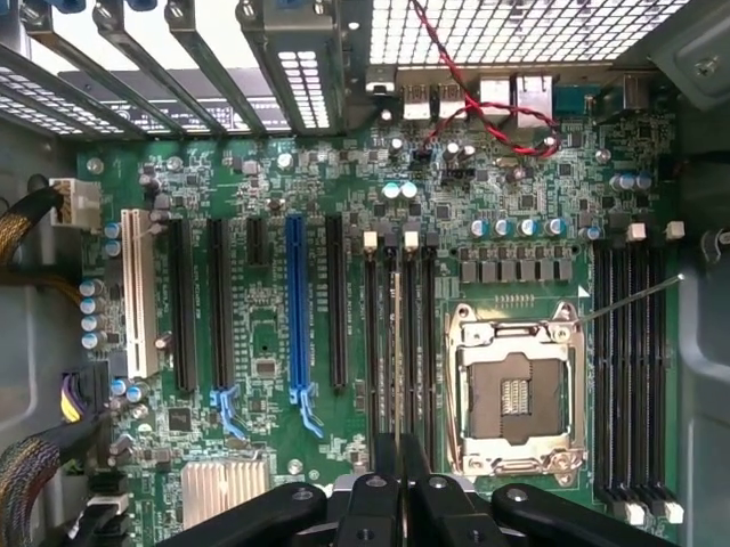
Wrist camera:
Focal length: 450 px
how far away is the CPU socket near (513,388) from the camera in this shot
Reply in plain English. Roughly 9.6 in.
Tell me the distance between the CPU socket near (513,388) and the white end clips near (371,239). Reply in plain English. Roughly 4.5 in.
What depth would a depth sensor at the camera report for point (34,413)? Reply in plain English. It's about 8.3 in away.
